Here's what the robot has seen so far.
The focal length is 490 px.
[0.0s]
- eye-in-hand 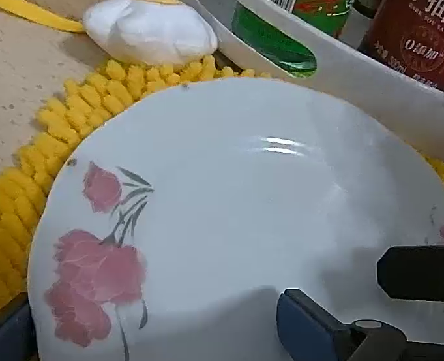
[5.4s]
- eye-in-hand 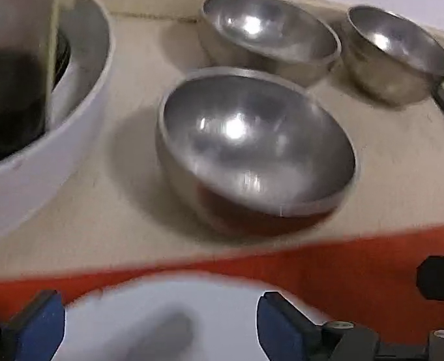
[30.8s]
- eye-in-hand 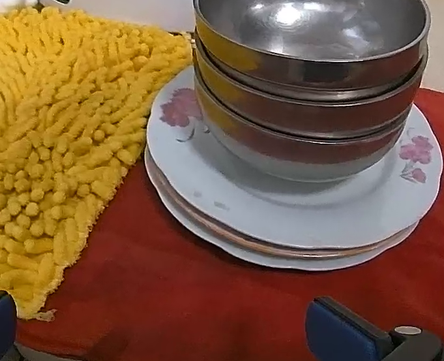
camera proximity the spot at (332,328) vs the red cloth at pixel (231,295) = The spot at (332,328).
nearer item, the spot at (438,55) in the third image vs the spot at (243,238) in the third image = The spot at (243,238) in the third image.
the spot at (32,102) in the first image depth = 23.2 centimetres.
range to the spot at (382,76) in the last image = 19.2 centimetres.
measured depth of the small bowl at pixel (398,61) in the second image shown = 38.4 centimetres.
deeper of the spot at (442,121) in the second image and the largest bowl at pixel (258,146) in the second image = The spot at (442,121) in the second image.
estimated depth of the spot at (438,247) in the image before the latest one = 31.3 centimetres.
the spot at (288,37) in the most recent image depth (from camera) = 24.8 centimetres.
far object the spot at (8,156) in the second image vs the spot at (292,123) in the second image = The spot at (292,123) in the second image.
